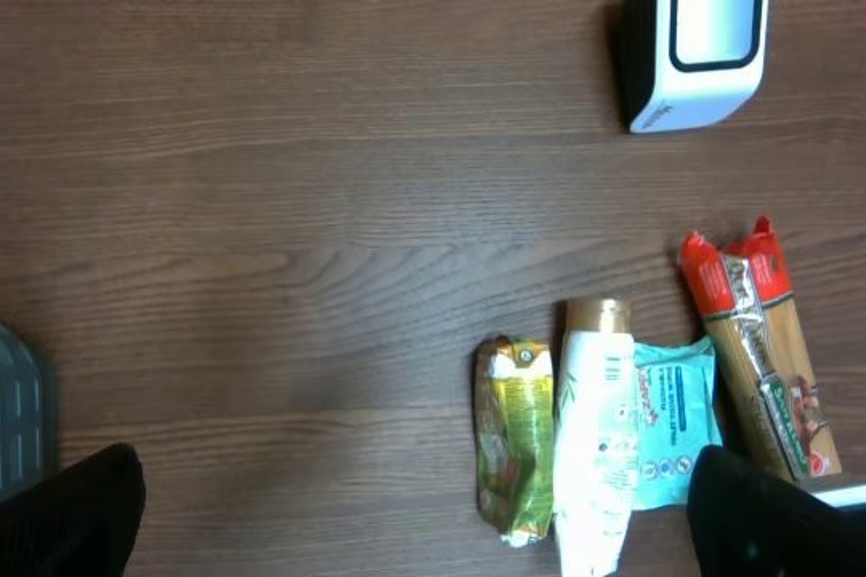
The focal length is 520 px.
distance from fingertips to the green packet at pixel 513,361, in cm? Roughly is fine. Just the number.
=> 28
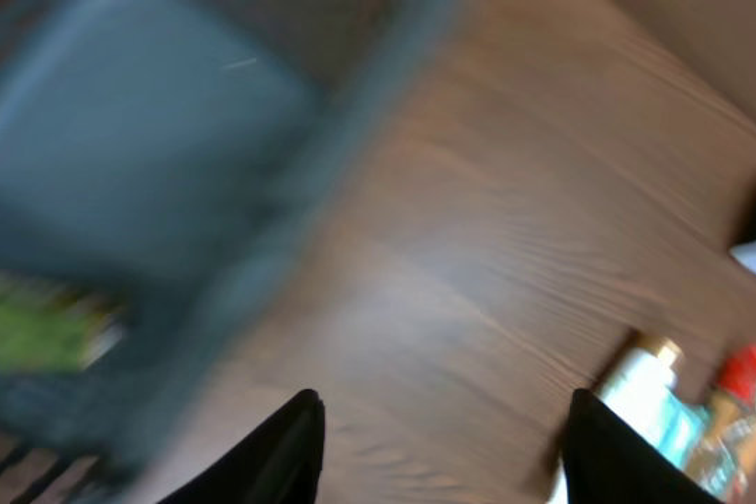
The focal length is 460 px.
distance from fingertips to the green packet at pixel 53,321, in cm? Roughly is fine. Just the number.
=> 34
